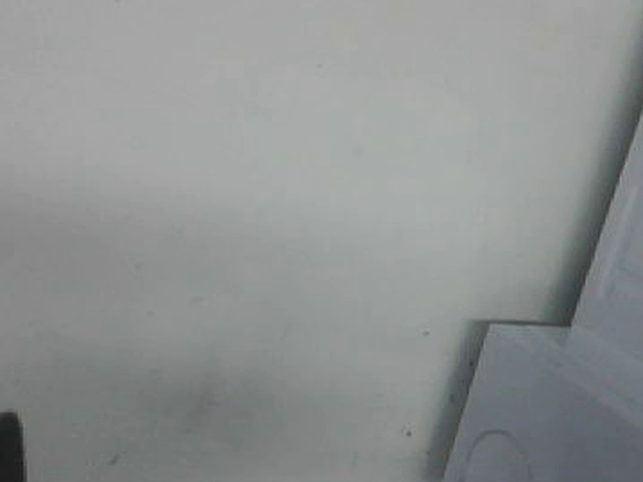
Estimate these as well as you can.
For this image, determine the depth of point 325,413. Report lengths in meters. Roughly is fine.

roughly 0.31 meters

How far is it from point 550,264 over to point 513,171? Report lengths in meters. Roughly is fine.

roughly 0.04 meters

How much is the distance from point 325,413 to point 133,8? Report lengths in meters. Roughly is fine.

roughly 0.15 meters

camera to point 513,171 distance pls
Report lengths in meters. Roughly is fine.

roughly 0.32 meters

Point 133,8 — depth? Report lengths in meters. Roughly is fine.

roughly 0.26 meters

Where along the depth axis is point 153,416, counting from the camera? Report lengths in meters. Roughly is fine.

roughly 0.29 meters

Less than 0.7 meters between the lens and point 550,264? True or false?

true

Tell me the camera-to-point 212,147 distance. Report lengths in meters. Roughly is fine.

roughly 0.27 meters

